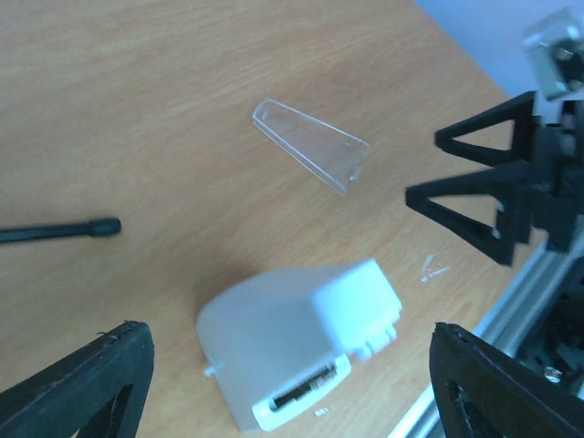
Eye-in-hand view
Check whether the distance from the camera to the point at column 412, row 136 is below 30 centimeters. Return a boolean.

False

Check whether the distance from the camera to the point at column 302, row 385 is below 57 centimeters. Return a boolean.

True

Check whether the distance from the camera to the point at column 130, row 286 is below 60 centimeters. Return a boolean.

True

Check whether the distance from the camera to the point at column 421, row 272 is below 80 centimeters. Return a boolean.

True

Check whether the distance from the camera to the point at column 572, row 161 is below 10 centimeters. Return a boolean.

False

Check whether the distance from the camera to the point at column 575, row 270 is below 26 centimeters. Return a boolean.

False

